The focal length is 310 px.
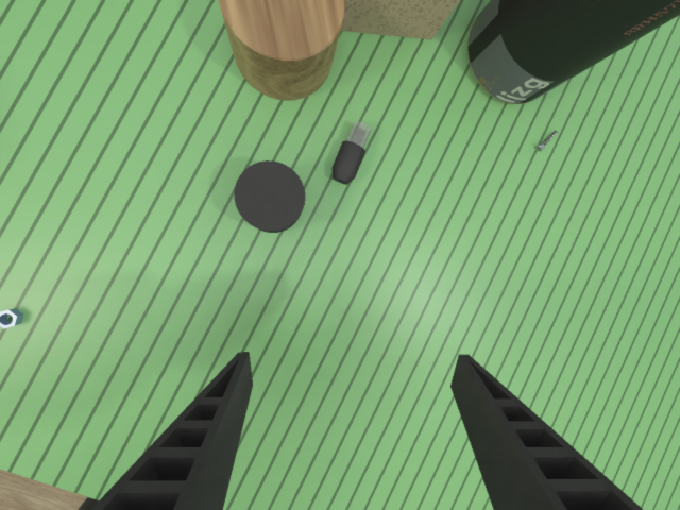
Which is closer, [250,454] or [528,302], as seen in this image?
[250,454]

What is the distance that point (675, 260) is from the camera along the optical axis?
0.856ft

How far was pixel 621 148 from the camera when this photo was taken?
24.8 cm

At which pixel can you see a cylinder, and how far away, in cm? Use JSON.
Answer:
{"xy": [284, 43], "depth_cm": 15.8}

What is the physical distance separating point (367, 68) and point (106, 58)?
0.525 ft

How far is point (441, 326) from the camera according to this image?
0.227m

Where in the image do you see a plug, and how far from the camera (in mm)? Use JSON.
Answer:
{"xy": [351, 154], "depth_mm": 199}

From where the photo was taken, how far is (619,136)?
0.248 meters

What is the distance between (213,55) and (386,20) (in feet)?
0.367

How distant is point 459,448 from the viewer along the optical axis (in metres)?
0.232

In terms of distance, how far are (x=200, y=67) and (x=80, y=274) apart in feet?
0.479

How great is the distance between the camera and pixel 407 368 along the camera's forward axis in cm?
22.3

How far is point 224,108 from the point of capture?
7.75 inches

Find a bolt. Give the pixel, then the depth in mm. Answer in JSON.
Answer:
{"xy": [545, 141], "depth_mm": 232}

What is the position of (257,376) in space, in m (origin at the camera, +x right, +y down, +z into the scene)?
(-0.055, 0.081, 0.206)

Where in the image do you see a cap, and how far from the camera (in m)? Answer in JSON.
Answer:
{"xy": [270, 196], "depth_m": 0.174}

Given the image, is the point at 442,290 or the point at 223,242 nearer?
the point at 223,242

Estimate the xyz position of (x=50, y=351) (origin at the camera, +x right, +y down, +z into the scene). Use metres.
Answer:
(-0.172, 0.057, 0.185)

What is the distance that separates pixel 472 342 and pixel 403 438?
0.281ft

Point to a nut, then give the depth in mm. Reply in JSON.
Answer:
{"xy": [15, 316], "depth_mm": 177}

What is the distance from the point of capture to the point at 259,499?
0.208m
